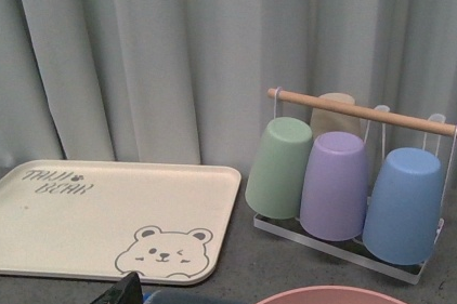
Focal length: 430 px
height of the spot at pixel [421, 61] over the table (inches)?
7.7
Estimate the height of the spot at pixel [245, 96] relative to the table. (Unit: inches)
5.7
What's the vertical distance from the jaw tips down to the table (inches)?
11.3
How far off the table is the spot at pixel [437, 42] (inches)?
8.9
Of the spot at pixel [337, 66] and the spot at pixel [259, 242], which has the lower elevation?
spot at pixel [259, 242]
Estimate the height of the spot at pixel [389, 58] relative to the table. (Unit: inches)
7.8
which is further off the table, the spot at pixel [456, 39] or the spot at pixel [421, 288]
spot at pixel [456, 39]
